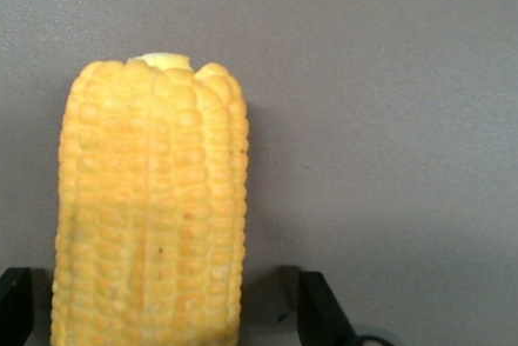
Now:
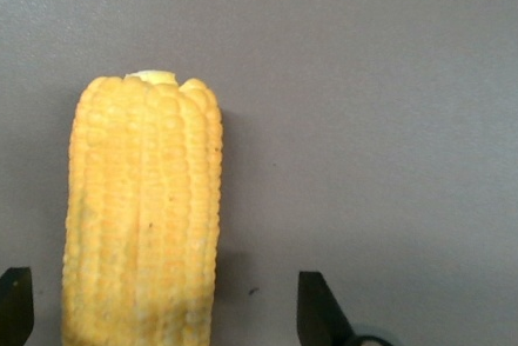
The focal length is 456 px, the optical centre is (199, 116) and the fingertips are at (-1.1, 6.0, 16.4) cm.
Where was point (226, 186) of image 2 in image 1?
[251, 196]
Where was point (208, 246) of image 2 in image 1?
[232, 273]
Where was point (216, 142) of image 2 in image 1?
[242, 143]
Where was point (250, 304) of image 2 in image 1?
[280, 329]
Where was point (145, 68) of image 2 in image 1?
[151, 51]
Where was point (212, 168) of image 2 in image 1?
[236, 176]
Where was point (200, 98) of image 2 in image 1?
[221, 87]
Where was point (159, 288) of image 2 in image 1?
[172, 330]
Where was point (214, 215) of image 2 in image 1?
[239, 234]
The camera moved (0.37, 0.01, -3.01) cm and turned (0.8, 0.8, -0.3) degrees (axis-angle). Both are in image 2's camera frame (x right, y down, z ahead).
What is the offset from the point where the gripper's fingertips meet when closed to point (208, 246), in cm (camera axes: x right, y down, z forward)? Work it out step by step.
In image 1: (232, 273)
Lens distortion: small
With the camera's turn undone = (232, 273) rotated by (-0.8, -0.8, 0.3) degrees = (225, 280)
Parallax in y = 280 − 246 = 34 px
Pixels from centre = 280 − 116 = 164 px
Depth = (focal length × move down − pixels from centre × move ahead) / parallax = (456 × 0.01 − 164 × (-3.01)) / 34 = (4.56 − (-493.64)) / 34 = 498.2 / 34 = 14.7 cm
Right of the camera = (x − centre x) × depth / focal length = (208 − 199) × 14.7 / 456 = 0.3 cm
Down from the camera = (y − centre y) × depth / focal length = (246 − 116) × 14.7 / 456 = 4.2 cm
From the fingertips = (right, down, depth) − fingertips = (0.3, 4.2, 14.7) − (-1.1, 6.0, 16.4) = (1.4, -1.8, -1.7) cm
Would closing now pinch that exact spot? no
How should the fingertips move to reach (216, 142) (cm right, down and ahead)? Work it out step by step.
In image 1: (242, 143)
Lens distortion: small
With the camera's turn undone = (242, 143) rotated by (-0.8, -0.8, 0.3) degrees = (235, 150)
Parallax in x = 235 − 216 = 19 px
Pixels from centre = 235 − 199 = 36 px
Depth = (focal length × move right − pixels from centre × move ahead) / parallax = (456 × 0.37 − 36 × (-3.01)) / 19 = (168.72 − (-108.36)) / 19 = 277.08 / 19 = 14.6 cm
Right of the camera = (x − centre x) × depth / focal length = (216 − 199) × 14.6 / 456 = 0.5 cm
Down from the camera = (y − centre y) × depth / focal length = (142 − 116) × 14.6 / 456 = 0.8 cm
From the fingertips = (right, down, depth) − fingertips = (0.5, 0.8, 14.6) − (-1.1, 6.0, 16.4) = (1.6, -5.2, -1.8) cm
Would closing now pinch that exact spot? no
